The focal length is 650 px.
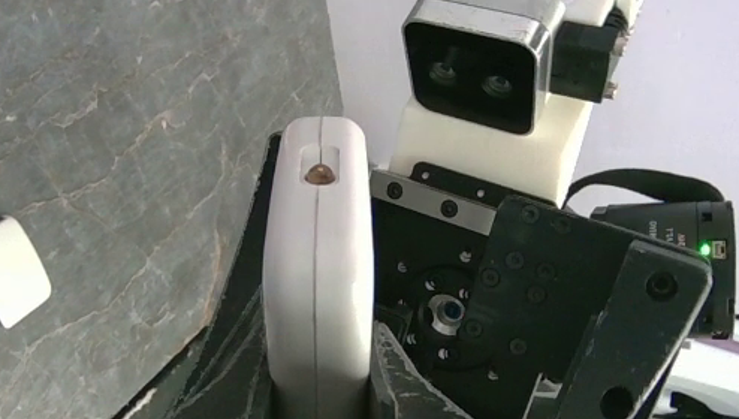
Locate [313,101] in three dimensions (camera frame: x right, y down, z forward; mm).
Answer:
(-58, -109, 657)

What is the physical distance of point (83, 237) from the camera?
0.366m

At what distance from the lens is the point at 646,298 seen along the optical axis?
171 millimetres

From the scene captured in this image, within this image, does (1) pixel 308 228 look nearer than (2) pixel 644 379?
Yes

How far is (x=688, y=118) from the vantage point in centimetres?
67.7

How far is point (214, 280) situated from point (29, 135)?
0.192 m

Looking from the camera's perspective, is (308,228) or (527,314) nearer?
(308,228)

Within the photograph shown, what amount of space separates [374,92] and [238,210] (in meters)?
0.296

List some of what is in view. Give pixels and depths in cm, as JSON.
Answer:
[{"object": "small white cover", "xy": [5, 271], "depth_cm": 31.1}, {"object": "white remote", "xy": [320, 326], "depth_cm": 9.9}]

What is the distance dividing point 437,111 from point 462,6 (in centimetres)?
4.0

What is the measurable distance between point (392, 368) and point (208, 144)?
40.4 centimetres

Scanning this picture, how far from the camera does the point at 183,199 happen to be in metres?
0.456

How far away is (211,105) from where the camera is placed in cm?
49.0

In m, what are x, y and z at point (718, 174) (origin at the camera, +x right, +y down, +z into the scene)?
(0.360, -0.035, 0.688)

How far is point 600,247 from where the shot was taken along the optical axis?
7.51 inches

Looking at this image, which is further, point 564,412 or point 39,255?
point 39,255

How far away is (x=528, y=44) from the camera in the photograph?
177 millimetres

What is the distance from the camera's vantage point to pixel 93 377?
1.216ft
